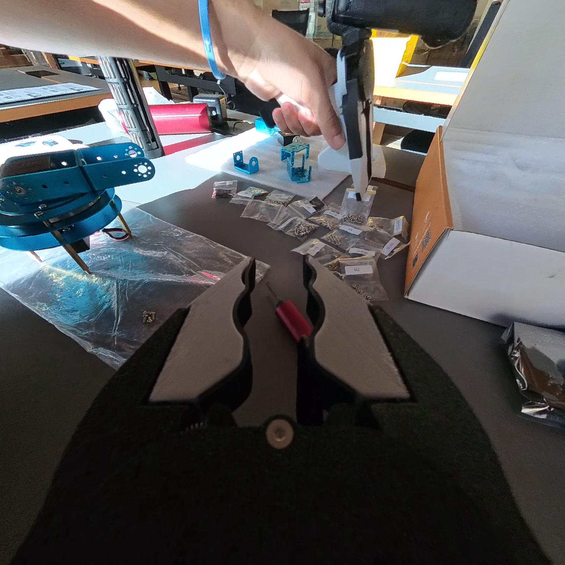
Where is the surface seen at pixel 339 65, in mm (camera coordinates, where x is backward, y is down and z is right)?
(-224, -205, 54)

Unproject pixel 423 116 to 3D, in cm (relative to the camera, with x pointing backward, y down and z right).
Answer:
(-96.9, -67.8, 57.5)

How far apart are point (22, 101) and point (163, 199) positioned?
38.64 inches

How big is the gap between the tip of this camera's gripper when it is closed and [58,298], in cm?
25.3

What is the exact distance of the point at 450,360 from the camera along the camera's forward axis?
0.199m

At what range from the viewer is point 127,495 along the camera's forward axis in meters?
0.043

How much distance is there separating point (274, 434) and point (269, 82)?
12.83 inches

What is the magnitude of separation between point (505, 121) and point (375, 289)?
313mm

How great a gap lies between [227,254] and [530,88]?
41.2 centimetres

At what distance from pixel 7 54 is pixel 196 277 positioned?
8.022 m

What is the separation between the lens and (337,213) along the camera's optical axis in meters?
0.351

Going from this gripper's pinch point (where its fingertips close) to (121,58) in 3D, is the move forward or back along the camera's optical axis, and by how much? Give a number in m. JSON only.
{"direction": "forward", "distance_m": 0.238}

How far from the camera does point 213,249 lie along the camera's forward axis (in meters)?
0.298

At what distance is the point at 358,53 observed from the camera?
0.215 meters

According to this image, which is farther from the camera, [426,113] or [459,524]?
[426,113]

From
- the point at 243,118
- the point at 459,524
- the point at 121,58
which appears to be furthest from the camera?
the point at 243,118

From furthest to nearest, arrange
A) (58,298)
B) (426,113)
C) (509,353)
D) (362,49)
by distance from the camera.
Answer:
1. (426,113)
2. (58,298)
3. (362,49)
4. (509,353)

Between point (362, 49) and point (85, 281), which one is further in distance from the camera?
point (85, 281)

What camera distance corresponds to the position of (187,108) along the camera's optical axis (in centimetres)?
55.4

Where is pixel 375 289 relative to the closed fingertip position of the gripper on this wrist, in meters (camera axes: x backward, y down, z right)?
(-0.099, 0.022, 0.100)

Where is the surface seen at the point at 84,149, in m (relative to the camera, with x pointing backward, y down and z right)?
(-0.262, -0.147, -0.219)

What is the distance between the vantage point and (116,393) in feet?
0.208

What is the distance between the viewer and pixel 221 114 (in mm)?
627

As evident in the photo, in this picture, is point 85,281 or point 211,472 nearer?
point 211,472

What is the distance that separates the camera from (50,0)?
21.5 cm

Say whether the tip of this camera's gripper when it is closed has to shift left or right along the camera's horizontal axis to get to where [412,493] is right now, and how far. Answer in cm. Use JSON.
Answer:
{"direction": "right", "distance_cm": 2.4}

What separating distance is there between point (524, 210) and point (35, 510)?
17.83 inches
